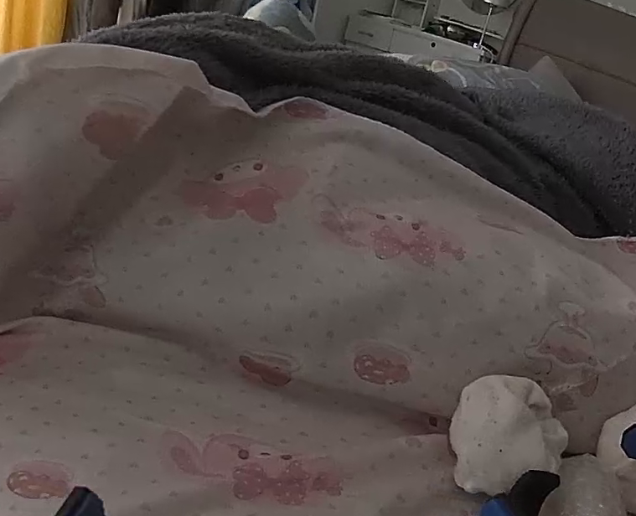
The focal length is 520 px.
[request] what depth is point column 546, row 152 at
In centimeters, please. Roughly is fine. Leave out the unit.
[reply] 38
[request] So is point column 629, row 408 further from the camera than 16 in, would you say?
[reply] No
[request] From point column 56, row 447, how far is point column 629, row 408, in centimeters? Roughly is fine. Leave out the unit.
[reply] 31
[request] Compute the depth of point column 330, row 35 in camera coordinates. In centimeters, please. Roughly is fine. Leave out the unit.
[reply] 233
